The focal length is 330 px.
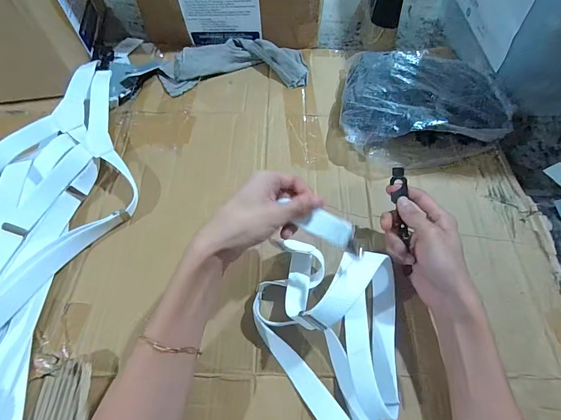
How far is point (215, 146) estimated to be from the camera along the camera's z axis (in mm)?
501

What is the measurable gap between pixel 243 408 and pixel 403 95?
0.439 metres

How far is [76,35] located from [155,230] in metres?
0.403

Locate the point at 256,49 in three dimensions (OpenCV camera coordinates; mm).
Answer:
(-45, -297, 596)

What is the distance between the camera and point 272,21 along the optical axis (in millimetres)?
594

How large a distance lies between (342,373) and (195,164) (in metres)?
0.332

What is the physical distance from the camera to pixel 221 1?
22.05 inches

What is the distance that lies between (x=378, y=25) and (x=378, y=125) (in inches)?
11.89

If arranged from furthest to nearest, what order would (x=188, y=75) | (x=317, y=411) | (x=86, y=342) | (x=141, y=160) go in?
1. (x=188, y=75)
2. (x=141, y=160)
3. (x=86, y=342)
4. (x=317, y=411)

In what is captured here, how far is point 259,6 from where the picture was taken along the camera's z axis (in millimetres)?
568

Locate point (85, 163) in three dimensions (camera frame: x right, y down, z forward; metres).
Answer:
(-0.264, -0.064, 0.454)

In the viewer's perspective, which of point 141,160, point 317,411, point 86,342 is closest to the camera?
point 317,411

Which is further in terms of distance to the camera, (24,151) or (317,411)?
(24,151)

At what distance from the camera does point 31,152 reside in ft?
1.466

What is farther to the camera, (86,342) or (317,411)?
(86,342)

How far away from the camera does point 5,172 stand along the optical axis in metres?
0.423

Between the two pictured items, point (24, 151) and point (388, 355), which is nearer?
point (388, 355)

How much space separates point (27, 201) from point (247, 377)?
1.117 ft

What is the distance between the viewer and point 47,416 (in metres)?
0.354

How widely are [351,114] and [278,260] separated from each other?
229mm

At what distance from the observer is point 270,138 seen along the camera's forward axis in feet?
1.659

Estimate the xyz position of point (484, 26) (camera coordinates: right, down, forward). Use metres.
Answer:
(0.344, -0.310, 0.532)

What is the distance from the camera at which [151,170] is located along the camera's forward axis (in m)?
0.488
